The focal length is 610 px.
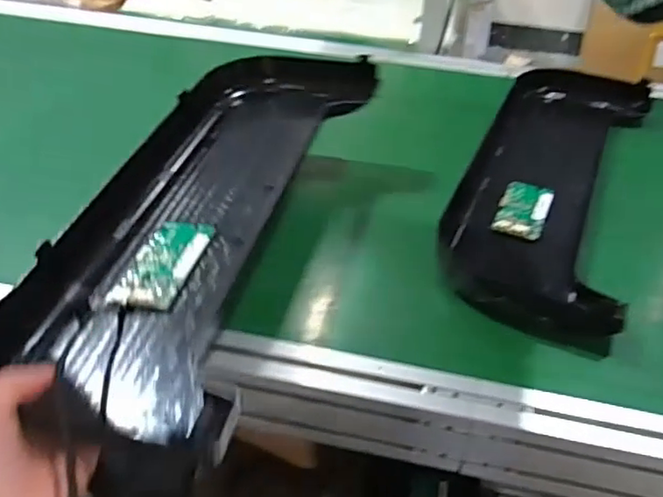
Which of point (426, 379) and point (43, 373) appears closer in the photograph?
point (43, 373)

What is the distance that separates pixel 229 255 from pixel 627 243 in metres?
0.651

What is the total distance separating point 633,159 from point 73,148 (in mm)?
1258

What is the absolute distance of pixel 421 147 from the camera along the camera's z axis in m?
0.751

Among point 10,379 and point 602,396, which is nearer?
point 10,379

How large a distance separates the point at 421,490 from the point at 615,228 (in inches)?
19.30

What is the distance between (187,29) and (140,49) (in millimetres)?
351

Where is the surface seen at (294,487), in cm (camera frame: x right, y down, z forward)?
(-6.4, 42.4, 108.1)

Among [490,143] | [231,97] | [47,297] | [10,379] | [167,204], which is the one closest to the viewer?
[10,379]

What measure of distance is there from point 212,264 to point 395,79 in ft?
1.193

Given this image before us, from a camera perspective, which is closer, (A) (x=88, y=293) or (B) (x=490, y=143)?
(A) (x=88, y=293)

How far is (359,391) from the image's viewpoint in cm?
49.9

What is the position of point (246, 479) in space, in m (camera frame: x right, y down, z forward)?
(-0.147, 0.405, 1.075)

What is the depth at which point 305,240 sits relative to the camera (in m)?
0.646

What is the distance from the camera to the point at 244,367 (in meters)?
0.503

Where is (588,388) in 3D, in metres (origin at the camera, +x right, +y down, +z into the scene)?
(0.217, 0.119, 0.496)

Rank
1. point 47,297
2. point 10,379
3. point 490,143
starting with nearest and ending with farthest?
point 10,379, point 47,297, point 490,143

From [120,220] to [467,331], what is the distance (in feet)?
1.055

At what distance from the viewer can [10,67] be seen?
138.8 centimetres

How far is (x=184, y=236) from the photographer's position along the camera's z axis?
532 mm

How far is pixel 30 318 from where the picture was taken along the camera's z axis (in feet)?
1.485

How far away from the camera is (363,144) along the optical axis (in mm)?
742

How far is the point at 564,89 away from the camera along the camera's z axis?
2.842ft
